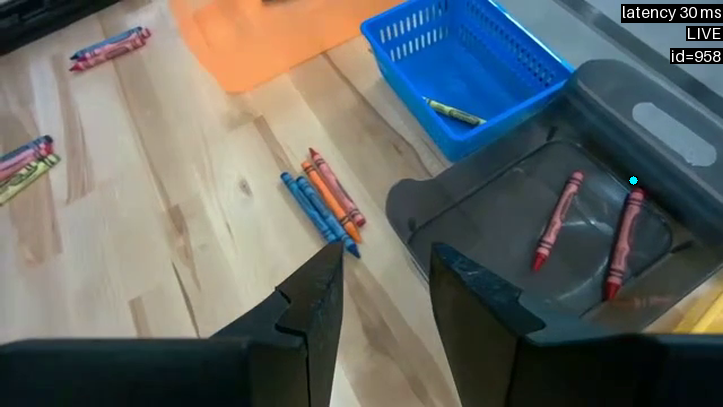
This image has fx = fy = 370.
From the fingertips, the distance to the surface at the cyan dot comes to 26.8 cm.
